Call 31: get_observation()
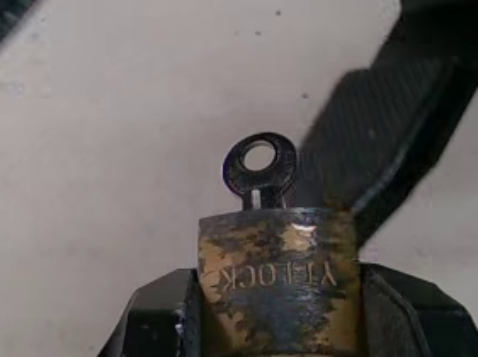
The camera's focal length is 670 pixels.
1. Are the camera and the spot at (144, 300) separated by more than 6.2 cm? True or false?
True
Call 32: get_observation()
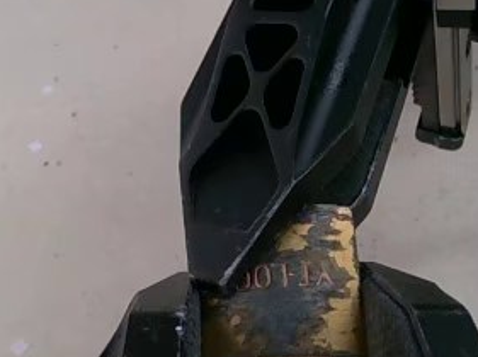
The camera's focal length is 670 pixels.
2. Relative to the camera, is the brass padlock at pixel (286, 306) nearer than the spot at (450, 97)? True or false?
True
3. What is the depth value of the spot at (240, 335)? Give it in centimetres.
9.1
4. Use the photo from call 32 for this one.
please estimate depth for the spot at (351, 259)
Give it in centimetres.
9.5
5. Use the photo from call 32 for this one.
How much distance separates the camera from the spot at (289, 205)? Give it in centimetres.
9.9
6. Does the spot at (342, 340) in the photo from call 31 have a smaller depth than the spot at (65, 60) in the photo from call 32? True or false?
True
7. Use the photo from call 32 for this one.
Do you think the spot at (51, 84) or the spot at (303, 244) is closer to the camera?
spot at (303, 244)
